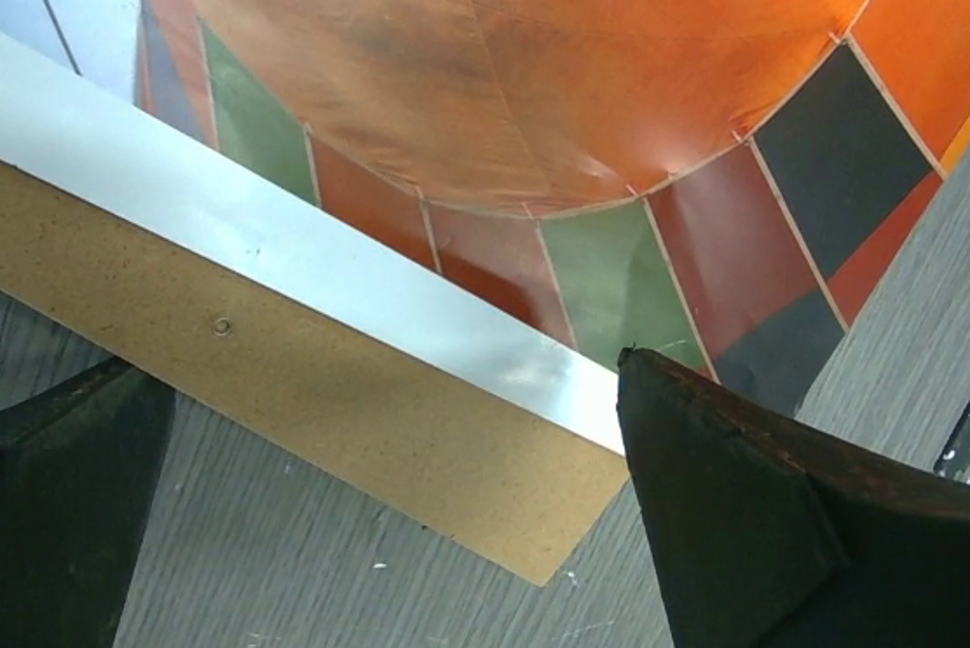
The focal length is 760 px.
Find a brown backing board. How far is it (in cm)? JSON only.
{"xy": [435, 446], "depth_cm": 16.0}
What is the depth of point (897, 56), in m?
0.183
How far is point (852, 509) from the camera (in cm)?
7.2
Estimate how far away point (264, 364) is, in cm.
14.1
